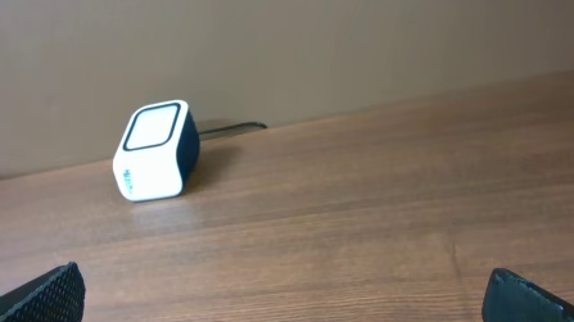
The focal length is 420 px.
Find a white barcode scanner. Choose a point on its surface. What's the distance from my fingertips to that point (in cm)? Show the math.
Where the fingertips would meet: pixel (283, 287), depth ~ 9.5 cm
White barcode scanner: pixel (157, 153), depth ~ 51.0 cm
Forward = object depth - fingertip depth = 51.0 - 9.5 = 41.5 cm
Right of the fingertips ~ -15.5 cm
Down from the fingertips ~ -1.2 cm
Total distance = sqrt(forward**2 + right**2 + down**2) = sqrt(41.5**2 + (-15.5)**2 + (-1.2)**2) = 44.3 cm
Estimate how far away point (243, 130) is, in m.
0.65
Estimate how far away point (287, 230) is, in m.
0.41
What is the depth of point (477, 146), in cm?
45.7
